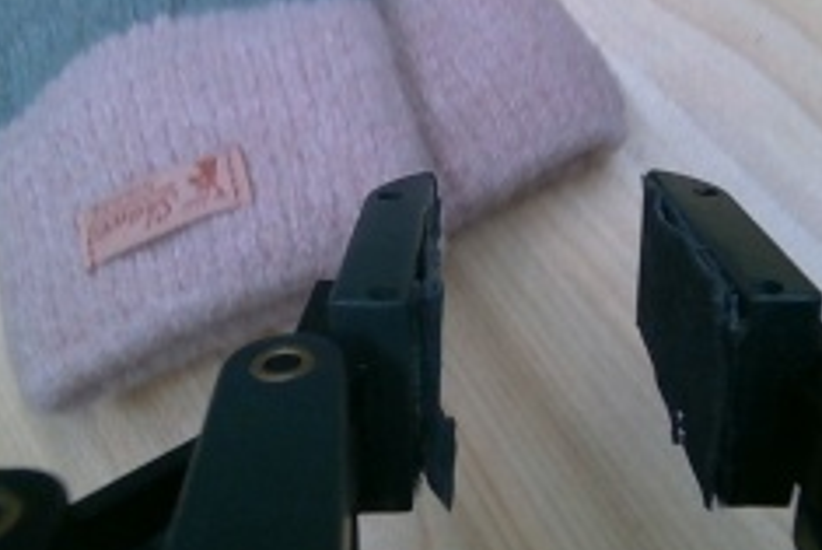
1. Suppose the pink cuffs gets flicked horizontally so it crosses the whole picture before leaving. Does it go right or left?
right
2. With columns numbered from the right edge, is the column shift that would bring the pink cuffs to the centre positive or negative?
negative
